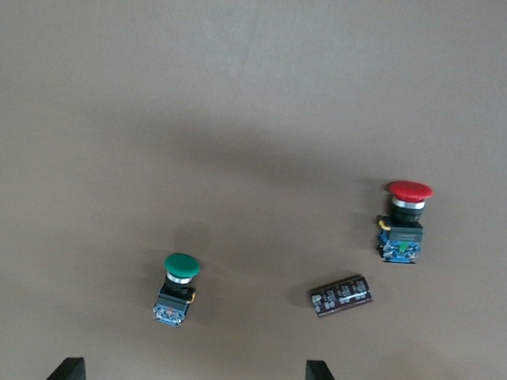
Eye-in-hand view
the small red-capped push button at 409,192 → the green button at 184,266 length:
23 cm
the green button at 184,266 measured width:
4 cm
